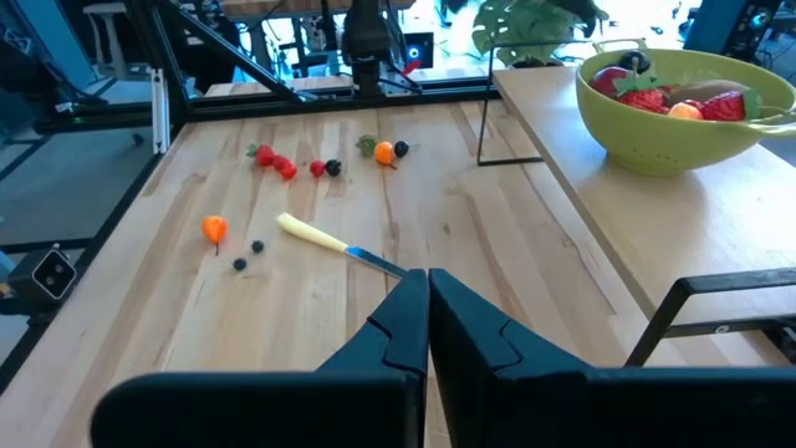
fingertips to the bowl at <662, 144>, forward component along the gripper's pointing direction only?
Roughly 191 mm
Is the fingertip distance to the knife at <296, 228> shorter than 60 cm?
Yes
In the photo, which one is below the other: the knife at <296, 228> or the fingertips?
The fingertips
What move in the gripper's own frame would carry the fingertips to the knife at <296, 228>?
137 mm to the left, 131 mm down, 381 mm forward
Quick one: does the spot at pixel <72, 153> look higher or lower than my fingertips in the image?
Higher
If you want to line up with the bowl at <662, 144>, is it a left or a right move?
Right
